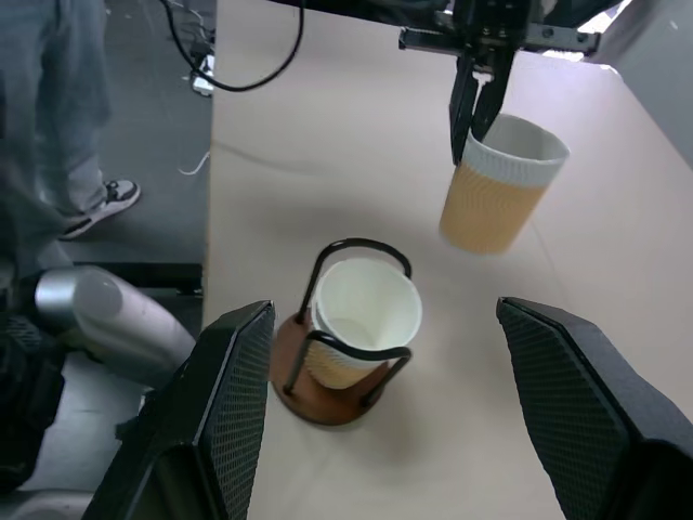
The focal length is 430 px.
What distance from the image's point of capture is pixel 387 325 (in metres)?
0.301

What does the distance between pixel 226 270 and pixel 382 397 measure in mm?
182

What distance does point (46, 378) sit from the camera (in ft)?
1.351

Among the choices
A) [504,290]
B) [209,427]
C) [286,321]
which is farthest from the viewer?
[504,290]

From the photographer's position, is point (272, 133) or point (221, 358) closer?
point (221, 358)

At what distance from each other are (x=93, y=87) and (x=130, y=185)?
1.646ft

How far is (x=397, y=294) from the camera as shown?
0.298 meters

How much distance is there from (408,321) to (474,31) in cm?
19.0

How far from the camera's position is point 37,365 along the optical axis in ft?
1.332

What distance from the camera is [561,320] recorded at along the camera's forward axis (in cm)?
8.3

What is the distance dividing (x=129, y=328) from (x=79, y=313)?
0.192 feet

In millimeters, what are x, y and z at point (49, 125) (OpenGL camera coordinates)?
(-560, 259, -807)

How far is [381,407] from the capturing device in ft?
1.189

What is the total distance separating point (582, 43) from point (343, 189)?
28.0cm

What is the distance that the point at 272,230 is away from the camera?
17.16 inches

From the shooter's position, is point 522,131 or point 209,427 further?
point 522,131

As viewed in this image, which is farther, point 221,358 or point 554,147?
point 554,147

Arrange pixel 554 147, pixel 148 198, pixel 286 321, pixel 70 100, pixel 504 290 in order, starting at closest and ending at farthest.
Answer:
pixel 554 147, pixel 286 321, pixel 504 290, pixel 70 100, pixel 148 198

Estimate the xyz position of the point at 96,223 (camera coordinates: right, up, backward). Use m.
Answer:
(-0.704, 0.105, -1.219)

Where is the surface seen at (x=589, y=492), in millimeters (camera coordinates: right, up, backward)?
(40, -37, -67)

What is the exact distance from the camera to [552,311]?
0.089m

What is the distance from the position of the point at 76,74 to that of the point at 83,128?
0.110 meters

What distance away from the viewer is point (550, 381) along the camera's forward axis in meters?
0.080
